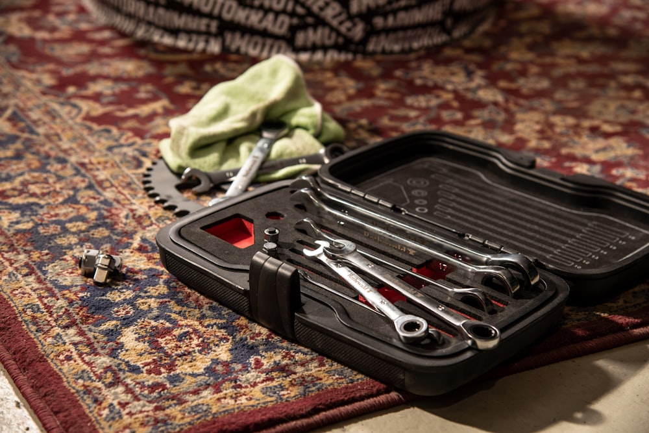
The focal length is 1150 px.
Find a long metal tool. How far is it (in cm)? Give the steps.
Pixel: (430, 238)
Edge pixels: (292, 184), (537, 277)
Span in the image = √((537 - 292)² + (277 - 184)²) = 262 px
Physical span ≈ 18.9 cm
Distance from the camera = focal length · physical span / span in the image = 1150 · 18.9 / 262 = 83.0 cm
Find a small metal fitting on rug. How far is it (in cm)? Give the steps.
Pixel: (99, 265)
Edge pixels: (79, 261), (121, 269)
Span in the image = √((121 - 79)² + (269 - 261)²) = 43 px
Physical span ≈ 3.1 cm
Distance from the camera = focal length · physical span / span in the image = 1150 · 3.1 / 43 = 82.9 cm
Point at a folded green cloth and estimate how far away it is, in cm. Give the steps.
Pixel: (244, 117)
Edge pixels: (159, 145), (318, 102)
Span in the image = √((318 - 159)² + (145 - 102)²) = 165 px
Physical span ≈ 14.9 cm
Distance from the camera = focal length · physical span / span in the image = 1150 · 14.9 / 165 = 103.8 cm
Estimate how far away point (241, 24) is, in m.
1.332
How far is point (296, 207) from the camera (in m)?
0.892
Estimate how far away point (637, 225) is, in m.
0.901
